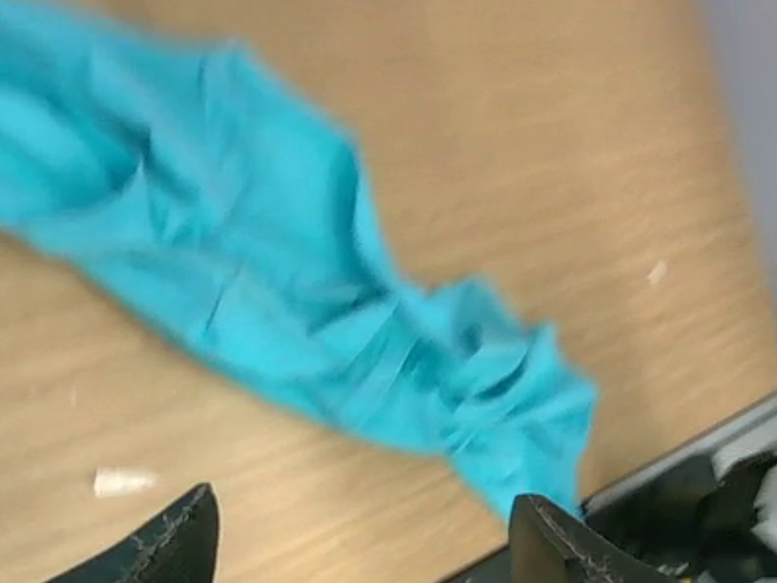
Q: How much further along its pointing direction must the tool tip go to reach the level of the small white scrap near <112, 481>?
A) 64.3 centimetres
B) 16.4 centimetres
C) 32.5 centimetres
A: B
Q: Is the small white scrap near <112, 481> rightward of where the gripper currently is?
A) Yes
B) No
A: B
